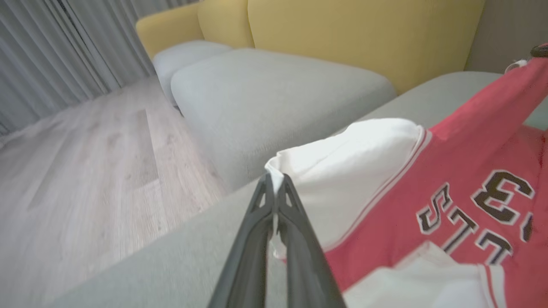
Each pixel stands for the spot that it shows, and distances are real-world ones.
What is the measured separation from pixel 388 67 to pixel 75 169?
178.9cm

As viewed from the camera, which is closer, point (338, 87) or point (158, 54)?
point (338, 87)

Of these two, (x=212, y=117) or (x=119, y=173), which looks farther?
(x=119, y=173)

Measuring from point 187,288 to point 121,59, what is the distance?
3459 mm

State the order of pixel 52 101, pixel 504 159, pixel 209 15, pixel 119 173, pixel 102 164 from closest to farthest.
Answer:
pixel 504 159, pixel 119 173, pixel 102 164, pixel 209 15, pixel 52 101

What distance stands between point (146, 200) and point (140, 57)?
2.744 meters

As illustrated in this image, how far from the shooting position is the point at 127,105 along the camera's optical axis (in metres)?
2.098

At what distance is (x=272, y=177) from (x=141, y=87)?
307.1cm

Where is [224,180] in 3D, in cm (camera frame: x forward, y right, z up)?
(59.2, -13.8, -4.8)

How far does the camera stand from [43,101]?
2438mm

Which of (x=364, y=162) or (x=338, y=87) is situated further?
(x=338, y=87)

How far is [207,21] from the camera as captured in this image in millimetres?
1913

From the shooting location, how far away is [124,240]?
781 millimetres

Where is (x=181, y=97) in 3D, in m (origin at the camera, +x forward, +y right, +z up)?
(0.989, -0.439, 0.314)

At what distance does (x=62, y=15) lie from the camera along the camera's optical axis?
2193 mm

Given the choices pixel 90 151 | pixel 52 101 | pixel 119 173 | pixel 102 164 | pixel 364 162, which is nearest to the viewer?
pixel 364 162

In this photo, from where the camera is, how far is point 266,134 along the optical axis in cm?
50.1

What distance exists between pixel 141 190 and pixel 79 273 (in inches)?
15.40

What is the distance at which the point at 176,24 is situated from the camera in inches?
82.18

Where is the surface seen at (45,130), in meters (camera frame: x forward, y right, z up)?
(2.067, -2.392, 0.348)

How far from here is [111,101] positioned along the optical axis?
233.1 centimetres

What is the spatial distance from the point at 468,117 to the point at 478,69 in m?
0.780

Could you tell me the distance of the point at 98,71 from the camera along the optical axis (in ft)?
8.532
